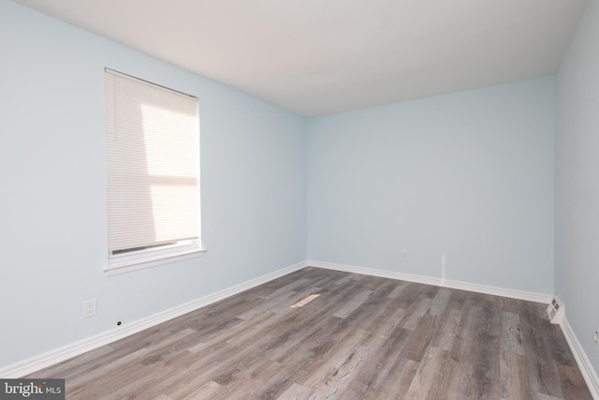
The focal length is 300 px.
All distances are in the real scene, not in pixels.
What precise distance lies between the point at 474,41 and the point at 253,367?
309cm

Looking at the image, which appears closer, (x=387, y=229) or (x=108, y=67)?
(x=108, y=67)

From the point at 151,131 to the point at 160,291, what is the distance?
1.52m

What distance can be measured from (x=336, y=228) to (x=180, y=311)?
2616mm

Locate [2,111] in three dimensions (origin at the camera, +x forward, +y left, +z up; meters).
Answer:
(1.90, 1.91, 0.56)

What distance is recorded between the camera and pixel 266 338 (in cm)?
250

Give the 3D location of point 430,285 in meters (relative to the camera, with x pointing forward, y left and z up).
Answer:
(3.91, -1.73, -1.13)

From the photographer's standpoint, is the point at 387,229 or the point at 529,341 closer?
the point at 529,341

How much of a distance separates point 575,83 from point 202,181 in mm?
3441

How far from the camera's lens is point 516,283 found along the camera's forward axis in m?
3.41

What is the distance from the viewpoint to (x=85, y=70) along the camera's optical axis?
7.52 ft

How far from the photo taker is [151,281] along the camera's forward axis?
8.99 ft

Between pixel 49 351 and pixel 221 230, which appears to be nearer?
pixel 49 351

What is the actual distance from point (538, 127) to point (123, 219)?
433 centimetres

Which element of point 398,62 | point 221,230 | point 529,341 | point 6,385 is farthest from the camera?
point 221,230

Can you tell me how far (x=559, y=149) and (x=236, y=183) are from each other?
3433 mm

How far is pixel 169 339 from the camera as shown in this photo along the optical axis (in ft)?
8.13

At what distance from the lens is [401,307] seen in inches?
124

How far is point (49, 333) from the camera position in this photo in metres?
2.11

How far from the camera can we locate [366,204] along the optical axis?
446 cm

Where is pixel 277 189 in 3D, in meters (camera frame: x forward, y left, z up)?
(4.34, 0.32, 0.15)

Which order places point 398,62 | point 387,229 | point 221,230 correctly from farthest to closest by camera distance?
point 387,229 > point 221,230 > point 398,62

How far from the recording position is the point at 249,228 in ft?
12.6
